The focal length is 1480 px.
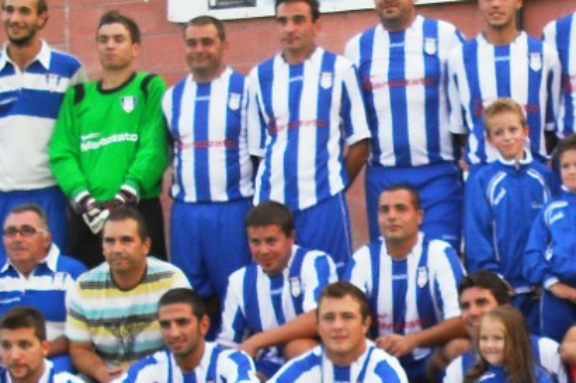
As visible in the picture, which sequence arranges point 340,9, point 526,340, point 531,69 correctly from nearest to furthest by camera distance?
point 526,340 < point 531,69 < point 340,9

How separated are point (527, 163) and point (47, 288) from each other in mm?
2301

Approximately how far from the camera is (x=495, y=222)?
6.71 m

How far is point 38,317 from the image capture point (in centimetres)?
629

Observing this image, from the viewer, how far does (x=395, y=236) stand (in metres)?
6.56

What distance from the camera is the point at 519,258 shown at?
6.70 metres

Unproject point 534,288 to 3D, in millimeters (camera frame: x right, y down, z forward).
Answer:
(1103, 433, 6553)

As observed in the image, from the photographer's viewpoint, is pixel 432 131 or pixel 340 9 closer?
pixel 432 131

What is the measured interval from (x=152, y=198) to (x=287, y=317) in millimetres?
1168

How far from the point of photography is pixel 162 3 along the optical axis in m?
9.28

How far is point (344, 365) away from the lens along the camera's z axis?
6.01 metres

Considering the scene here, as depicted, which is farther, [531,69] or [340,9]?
[340,9]

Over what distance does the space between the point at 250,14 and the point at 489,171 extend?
2727mm

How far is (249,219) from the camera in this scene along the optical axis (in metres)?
6.67

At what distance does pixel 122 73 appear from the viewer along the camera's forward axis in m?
7.54

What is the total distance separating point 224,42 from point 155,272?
140cm

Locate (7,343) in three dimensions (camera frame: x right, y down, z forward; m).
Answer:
(-1.16, 0.63, 6.22)

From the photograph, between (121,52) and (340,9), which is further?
(340,9)

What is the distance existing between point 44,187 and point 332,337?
2.24 m

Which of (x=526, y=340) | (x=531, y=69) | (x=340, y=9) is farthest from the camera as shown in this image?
(x=340, y=9)

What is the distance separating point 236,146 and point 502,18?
57.5 inches

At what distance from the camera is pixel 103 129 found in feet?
24.3

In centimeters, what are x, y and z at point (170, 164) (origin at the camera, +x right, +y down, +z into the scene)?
(-59, -13, 757)
